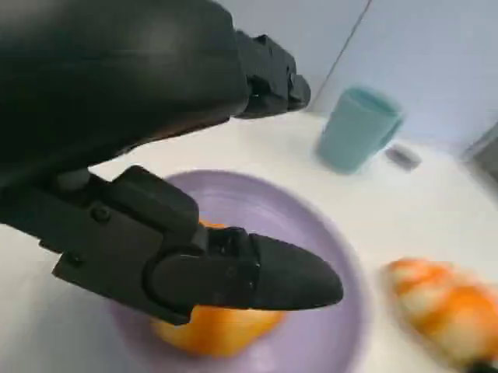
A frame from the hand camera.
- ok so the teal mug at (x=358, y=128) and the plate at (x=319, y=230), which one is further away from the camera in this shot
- The teal mug
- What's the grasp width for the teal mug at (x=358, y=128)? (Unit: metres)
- 0.106 m
